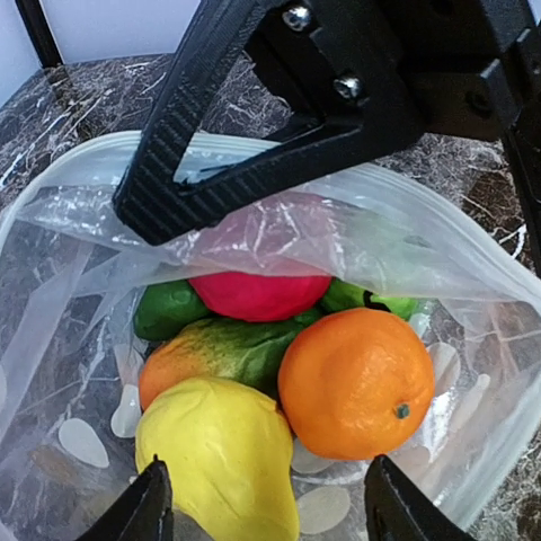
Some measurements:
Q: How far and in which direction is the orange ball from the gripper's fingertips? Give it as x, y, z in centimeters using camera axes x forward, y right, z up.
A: (5.0, 3.4, 1.6)
